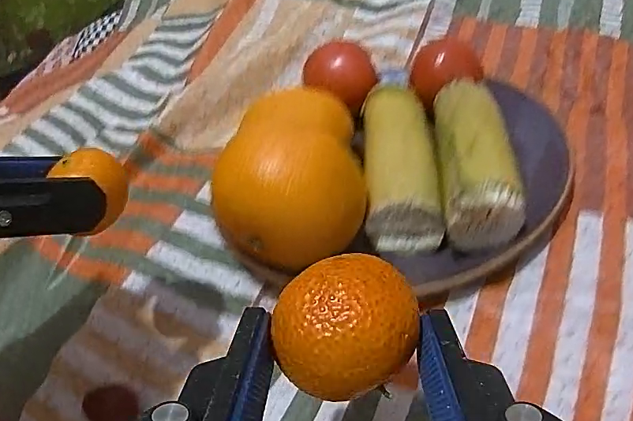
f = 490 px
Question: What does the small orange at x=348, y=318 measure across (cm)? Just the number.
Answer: 3.5

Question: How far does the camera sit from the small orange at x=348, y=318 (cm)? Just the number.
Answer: 10.4

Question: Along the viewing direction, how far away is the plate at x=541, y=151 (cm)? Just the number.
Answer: 23.2

